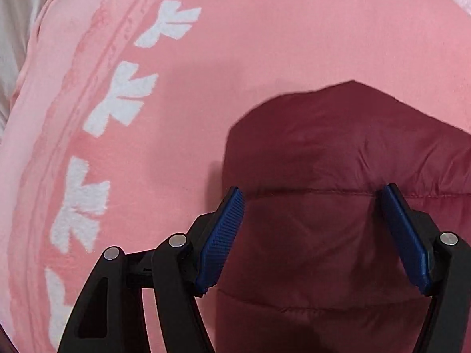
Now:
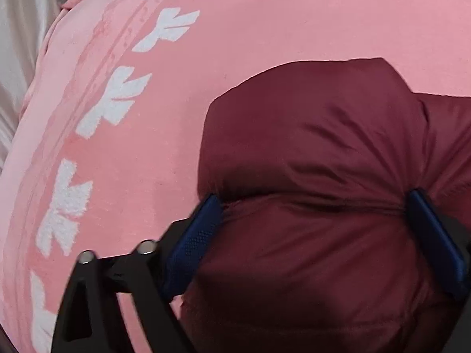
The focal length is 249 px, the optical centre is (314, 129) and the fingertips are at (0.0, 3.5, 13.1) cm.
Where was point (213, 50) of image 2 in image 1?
[218, 56]
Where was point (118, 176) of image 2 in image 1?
[137, 177]
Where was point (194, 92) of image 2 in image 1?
[202, 97]
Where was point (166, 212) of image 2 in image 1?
[188, 212]
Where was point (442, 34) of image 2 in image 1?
[424, 61]
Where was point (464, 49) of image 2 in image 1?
[441, 77]
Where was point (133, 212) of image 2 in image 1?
[157, 212]
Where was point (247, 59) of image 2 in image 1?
[248, 67]
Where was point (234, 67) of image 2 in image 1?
[236, 73]
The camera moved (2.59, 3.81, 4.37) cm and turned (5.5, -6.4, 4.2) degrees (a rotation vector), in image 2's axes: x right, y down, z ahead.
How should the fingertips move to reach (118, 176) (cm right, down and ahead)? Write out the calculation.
In image 1: (137, 177)
Lens distortion: too large to triangulate
Depth by eye ≈ 17.0 cm
Right of the camera ≈ -17.6 cm
Down from the camera ≈ 4.2 cm
Offset = (right, down, depth) - fingertips = (-17.6, 4.2, 17.0) - (0.0, 3.5, 13.1) = (-17.6, 0.7, 3.9) cm
If I closed now, would that point be between the fingertips? no
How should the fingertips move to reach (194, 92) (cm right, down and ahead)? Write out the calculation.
In image 1: (202, 97)
Lens distortion: too large to triangulate
Depth by eye ≈ 23.0 cm
Right of the camera ≈ -12.1 cm
Down from the camera ≈ -3.7 cm
Offset = (right, down, depth) - fingertips = (-12.1, -3.7, 23.0) - (0.0, 3.5, 13.1) = (-12.1, -7.2, 9.9) cm
If I closed now, would that point be between the fingertips? no
